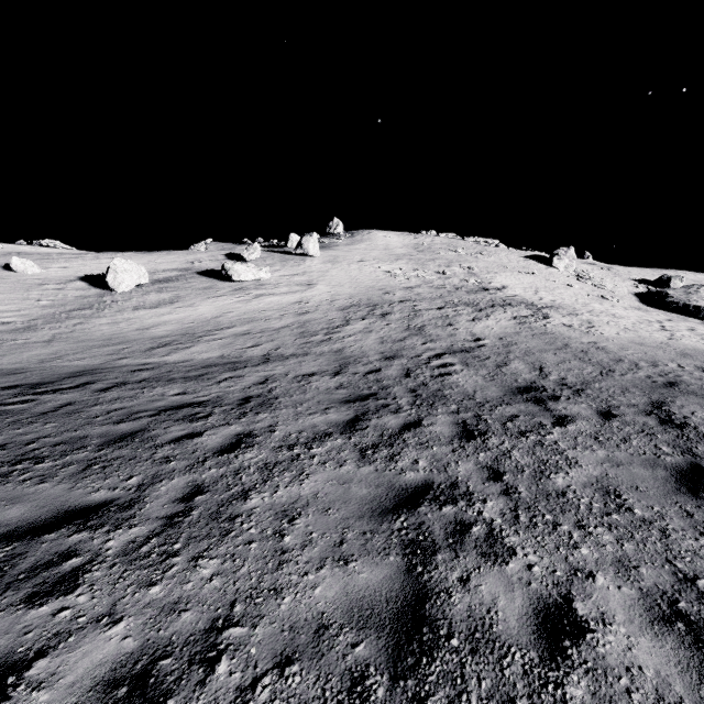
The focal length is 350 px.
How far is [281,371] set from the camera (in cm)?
1092

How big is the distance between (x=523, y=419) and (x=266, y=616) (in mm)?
5920

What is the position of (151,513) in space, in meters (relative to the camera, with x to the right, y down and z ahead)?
(-2.38, 1.91, 4.17)

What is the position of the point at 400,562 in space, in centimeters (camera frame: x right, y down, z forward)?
(48, 205, 342)

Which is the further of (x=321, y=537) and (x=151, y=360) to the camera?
(x=151, y=360)

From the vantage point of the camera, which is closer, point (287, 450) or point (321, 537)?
point (321, 537)

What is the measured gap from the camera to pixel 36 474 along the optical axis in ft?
16.6

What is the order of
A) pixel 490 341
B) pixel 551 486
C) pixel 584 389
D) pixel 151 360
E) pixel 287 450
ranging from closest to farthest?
pixel 551 486, pixel 287 450, pixel 584 389, pixel 151 360, pixel 490 341

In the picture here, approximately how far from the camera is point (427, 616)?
9.36 feet

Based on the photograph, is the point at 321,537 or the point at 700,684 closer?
the point at 700,684

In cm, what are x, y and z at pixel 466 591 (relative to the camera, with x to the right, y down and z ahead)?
(101, 210, 309)

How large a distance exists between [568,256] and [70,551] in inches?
2197

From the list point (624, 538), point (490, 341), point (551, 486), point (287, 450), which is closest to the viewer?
point (624, 538)

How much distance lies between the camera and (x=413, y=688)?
2.34 meters

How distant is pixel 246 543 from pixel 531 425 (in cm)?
554

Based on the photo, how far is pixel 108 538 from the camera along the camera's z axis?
3.75m

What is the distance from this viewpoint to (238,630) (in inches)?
107

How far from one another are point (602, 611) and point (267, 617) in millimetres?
2742

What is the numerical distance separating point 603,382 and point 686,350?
7.48m

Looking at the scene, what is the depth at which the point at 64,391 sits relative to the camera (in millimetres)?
9281

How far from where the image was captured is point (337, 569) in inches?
131

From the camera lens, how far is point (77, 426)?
6.88 m

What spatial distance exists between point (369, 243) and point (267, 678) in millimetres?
53757
